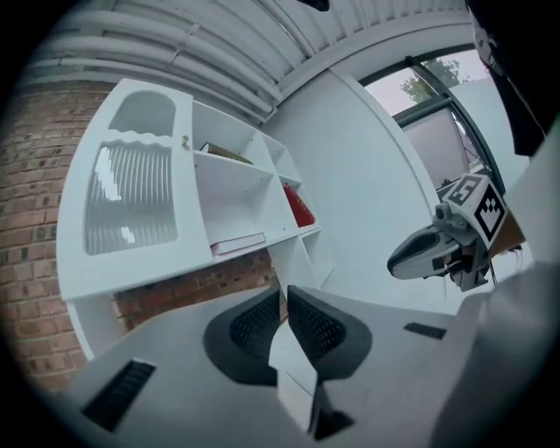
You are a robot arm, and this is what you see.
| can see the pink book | Yes. |
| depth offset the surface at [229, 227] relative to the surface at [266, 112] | -49.0 cm. |
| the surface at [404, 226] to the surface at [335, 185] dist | 62.9 cm. |
